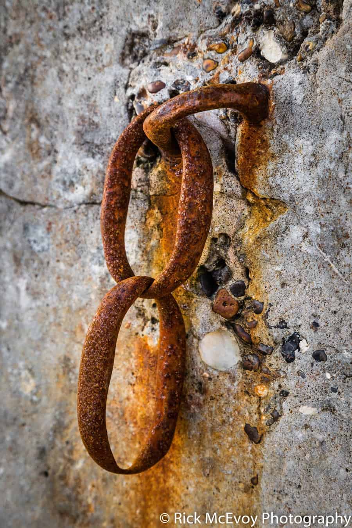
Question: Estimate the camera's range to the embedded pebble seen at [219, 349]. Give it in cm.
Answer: The embedded pebble seen at [219, 349] sits about 42.7 centimetres away.

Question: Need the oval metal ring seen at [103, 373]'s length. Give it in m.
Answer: Maybe 0.145 metres.

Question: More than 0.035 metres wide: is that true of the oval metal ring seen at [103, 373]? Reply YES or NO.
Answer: YES.

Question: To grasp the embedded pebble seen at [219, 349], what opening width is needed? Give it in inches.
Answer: Something like 1.3 inches.

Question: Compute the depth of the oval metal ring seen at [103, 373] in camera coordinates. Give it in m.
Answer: I'd estimate 0.372 metres.

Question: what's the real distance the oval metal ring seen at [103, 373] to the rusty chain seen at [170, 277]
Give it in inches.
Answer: About 3.3 inches apart.

